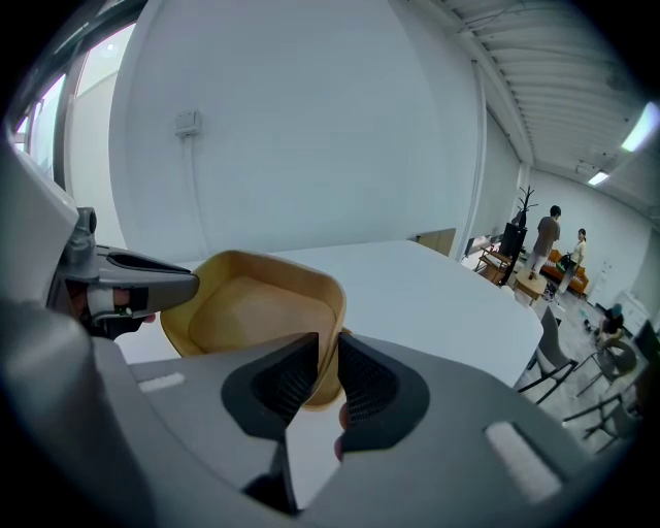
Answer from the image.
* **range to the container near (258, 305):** 15.5 cm
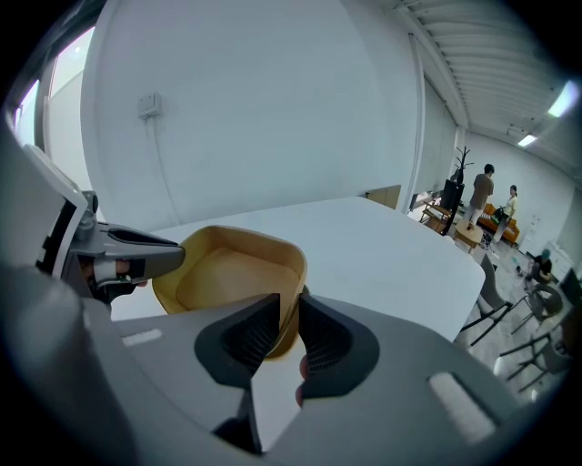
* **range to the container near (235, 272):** 15.6 cm
